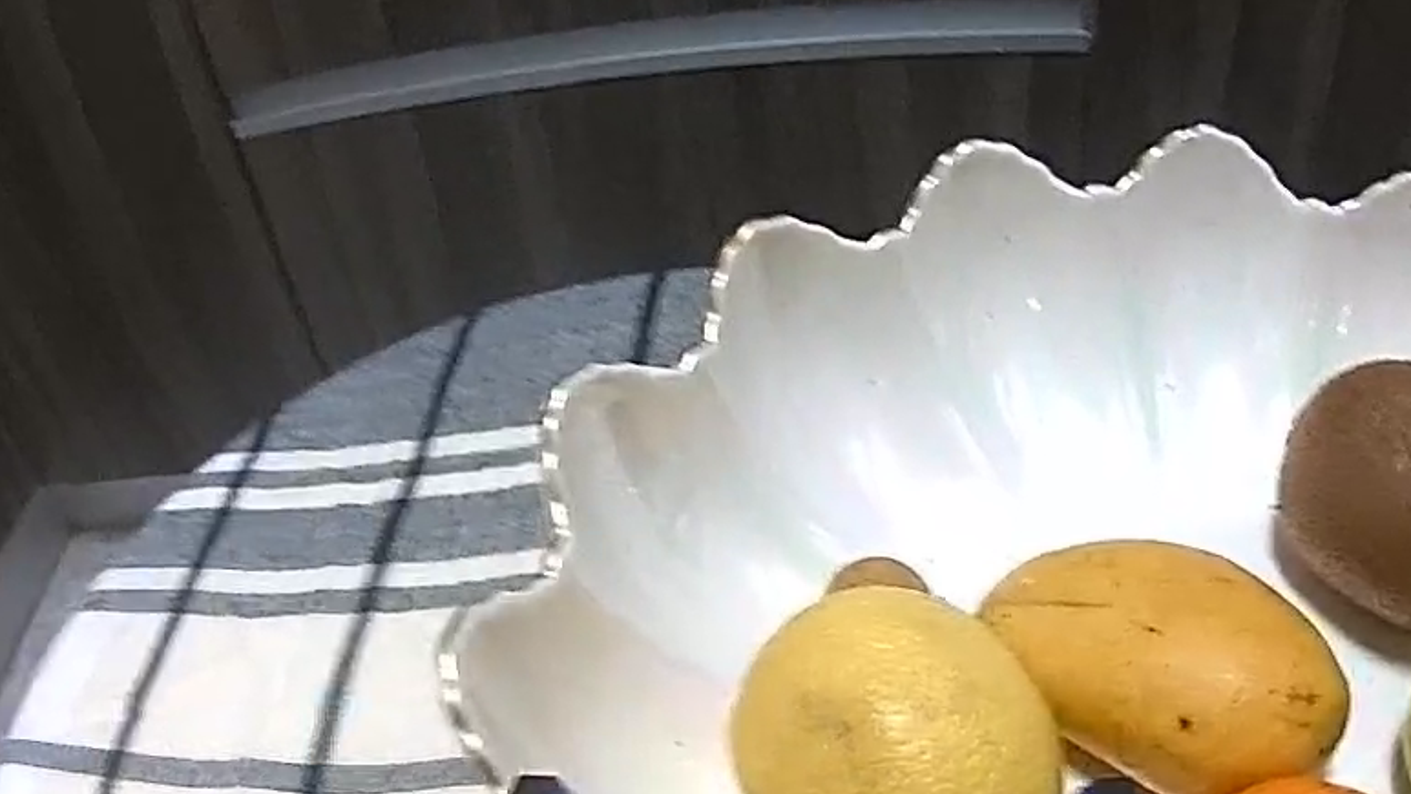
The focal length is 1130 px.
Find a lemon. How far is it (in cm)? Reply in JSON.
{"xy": [891, 738], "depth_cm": 17.2}
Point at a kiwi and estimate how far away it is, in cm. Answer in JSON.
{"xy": [1408, 499], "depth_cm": 21.3}
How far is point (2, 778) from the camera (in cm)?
24.0
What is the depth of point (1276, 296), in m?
0.276
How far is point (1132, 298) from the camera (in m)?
0.280
